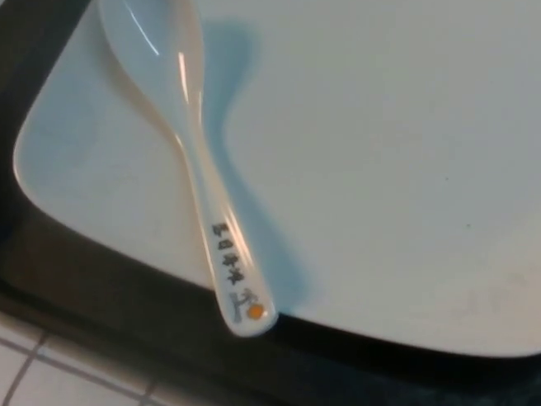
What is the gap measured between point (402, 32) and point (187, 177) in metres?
0.12

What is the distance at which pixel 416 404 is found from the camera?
0.27m

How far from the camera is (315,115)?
0.33 m

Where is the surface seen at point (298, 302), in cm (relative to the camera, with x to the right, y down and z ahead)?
(1.1, 3.9, 29.3)

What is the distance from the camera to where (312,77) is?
1.114ft

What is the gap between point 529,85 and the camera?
32.4cm

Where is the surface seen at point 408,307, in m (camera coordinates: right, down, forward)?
(0.054, 0.041, 0.288)

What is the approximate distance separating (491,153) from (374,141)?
5.0cm

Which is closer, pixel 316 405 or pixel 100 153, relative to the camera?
pixel 316 405

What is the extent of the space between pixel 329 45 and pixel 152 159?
0.10 metres

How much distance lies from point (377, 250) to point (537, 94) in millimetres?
102

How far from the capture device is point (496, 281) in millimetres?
287

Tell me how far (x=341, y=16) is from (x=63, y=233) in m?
0.16

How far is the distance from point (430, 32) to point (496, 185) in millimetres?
81

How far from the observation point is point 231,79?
343mm

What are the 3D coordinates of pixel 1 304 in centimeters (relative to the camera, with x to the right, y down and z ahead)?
(-10.6, 4.0, 30.8)

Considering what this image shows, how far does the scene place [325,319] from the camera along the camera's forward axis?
0.29 m

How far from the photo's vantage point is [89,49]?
0.35 meters

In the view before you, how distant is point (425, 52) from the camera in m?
0.34

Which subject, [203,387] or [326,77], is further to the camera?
[326,77]

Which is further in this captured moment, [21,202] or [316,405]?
[21,202]
